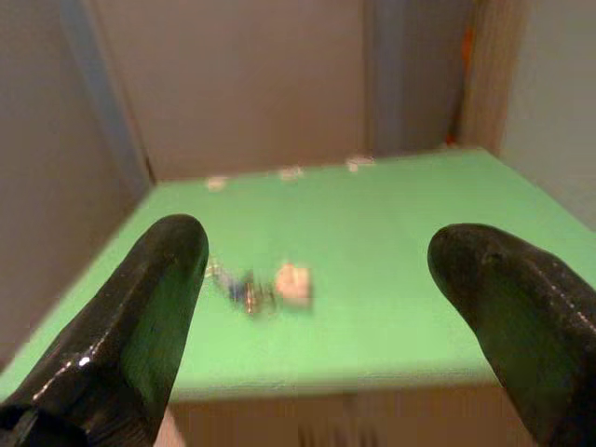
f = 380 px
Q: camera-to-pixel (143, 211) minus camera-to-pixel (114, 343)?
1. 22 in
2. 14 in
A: 1
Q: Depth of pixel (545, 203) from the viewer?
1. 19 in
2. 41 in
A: 1
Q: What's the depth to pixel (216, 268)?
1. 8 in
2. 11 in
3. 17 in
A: 3
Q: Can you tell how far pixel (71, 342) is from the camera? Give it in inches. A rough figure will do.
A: 2 in
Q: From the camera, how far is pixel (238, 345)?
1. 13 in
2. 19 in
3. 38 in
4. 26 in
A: 1
